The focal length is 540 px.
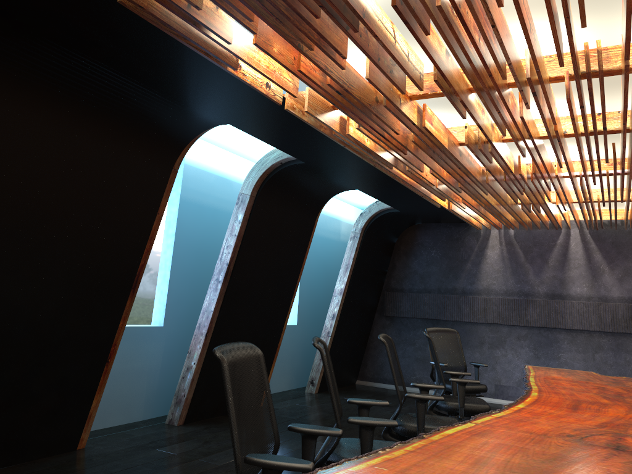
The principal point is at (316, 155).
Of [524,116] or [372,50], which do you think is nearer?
[372,50]

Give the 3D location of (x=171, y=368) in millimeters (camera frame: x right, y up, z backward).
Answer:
(-1813, -2668, -6780)

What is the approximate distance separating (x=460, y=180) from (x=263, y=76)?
3.21 m

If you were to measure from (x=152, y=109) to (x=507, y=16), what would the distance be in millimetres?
2989

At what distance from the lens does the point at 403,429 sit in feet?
13.9

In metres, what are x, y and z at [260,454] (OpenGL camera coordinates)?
(-0.24, -1.27, -2.31)

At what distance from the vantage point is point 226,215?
7.98 m

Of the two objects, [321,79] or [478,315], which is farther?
[478,315]

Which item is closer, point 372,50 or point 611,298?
point 372,50

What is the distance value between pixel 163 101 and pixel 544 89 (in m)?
3.00

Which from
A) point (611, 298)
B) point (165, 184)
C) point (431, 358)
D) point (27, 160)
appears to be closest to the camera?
point (27, 160)

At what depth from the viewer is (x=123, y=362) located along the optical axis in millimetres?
6132

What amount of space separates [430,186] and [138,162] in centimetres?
351

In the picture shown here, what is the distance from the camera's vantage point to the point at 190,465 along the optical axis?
4771 mm

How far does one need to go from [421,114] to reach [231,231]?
2964 mm

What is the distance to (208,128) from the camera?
5228mm

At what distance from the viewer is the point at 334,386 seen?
145 inches

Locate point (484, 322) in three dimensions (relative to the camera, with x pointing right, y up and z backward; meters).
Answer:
(2.96, -2.93, -9.51)

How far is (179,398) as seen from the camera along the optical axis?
20.5ft

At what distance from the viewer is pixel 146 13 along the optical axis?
3.01 metres

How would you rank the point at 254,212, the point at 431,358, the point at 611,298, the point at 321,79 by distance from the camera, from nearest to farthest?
the point at 321,79
the point at 254,212
the point at 431,358
the point at 611,298

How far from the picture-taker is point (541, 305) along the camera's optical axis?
9.15 m

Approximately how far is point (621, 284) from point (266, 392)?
25.7ft
